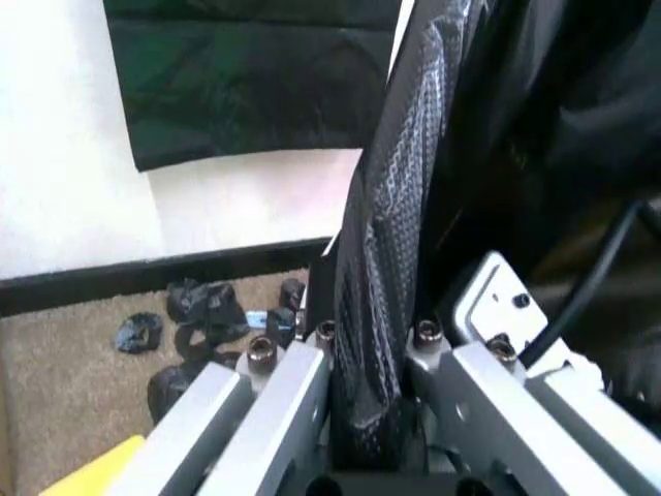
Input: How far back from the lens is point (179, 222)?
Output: Approximately 48 cm.
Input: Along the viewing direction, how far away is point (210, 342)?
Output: Approximately 51 cm.
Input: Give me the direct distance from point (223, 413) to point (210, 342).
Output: Approximately 47 cm.
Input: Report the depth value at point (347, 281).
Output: Approximately 9 cm.
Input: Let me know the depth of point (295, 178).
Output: Approximately 50 cm.
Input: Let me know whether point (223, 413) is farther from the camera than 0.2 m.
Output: No.
